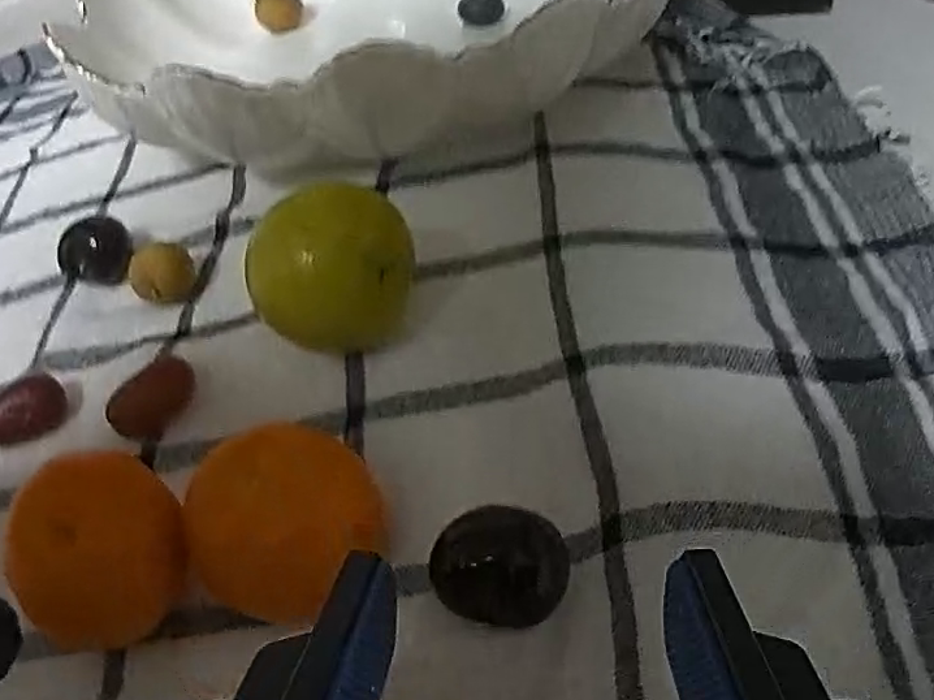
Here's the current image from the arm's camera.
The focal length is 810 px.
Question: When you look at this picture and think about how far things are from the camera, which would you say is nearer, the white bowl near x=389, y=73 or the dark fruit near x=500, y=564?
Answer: The dark fruit.

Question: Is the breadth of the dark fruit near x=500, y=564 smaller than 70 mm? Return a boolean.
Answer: True

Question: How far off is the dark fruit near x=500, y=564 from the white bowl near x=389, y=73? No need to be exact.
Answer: 6 in.

